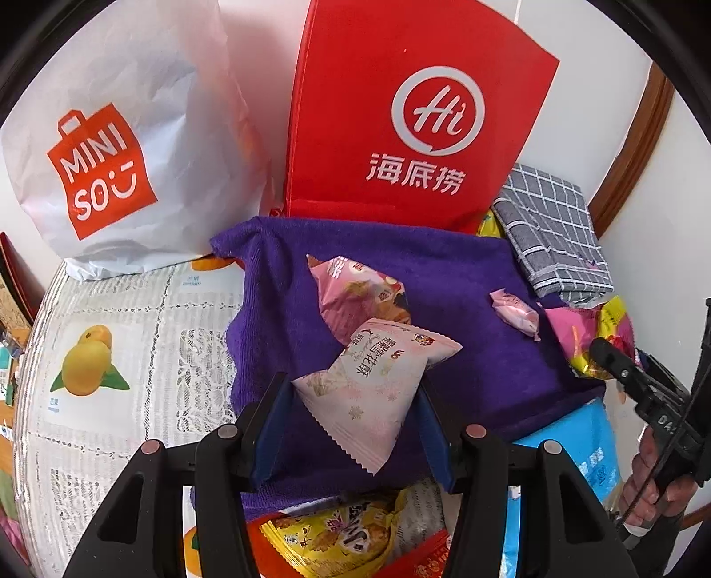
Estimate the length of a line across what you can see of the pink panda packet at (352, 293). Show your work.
Actual span ≈ 5.4 cm
Edge pixels: (318, 302), (401, 282)
Span in the image = √((401 − 318)² + (302 − 282)²) = 85 px
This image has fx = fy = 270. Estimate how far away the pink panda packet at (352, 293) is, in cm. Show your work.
Depth = focal length × actual span ÷ span in the image = 270 × 5.4 ÷ 85 = 17.2 cm
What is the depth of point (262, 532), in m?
0.113
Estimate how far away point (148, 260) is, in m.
0.200
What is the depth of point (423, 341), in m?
0.116
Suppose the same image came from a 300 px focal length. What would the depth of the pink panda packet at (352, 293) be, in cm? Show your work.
Depth = focal length × actual span ÷ span in the image = 300 × 5.4 ÷ 85 = 19.1 cm
